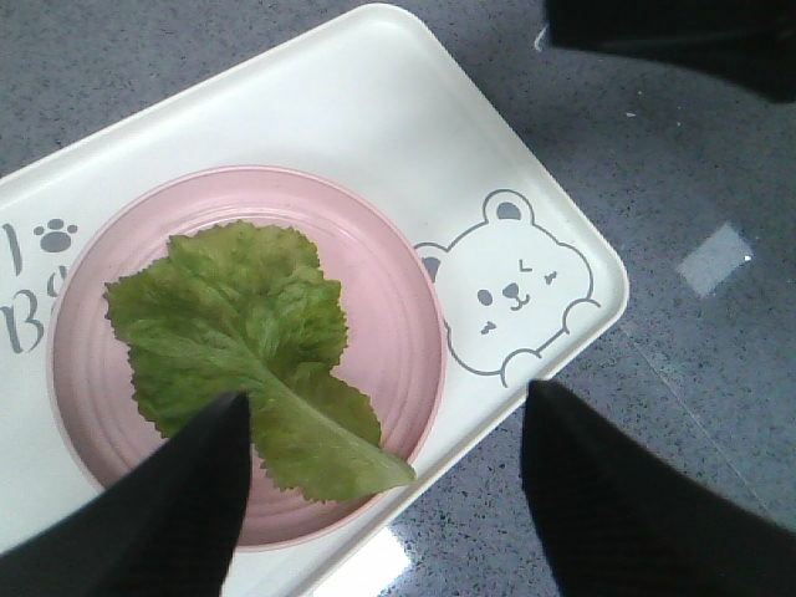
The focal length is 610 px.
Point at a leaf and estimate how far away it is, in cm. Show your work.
Pixel: (233, 314)
Opposite edges: (195, 236), (294, 487)
Span in pixels = sqrt((294 - 195)**2 + (487 - 236)**2) = 270 px
Physical span ~ 14.1 cm
Distance = focal length * physical span / span in pixels = 610 * 14.1 / 270 = 31.9 cm
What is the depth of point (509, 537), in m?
0.34
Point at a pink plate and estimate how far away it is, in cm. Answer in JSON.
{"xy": [393, 360], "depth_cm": 35.3}
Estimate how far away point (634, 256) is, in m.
0.42
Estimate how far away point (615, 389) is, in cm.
38.4
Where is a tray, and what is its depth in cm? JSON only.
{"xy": [363, 105], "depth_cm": 40.5}
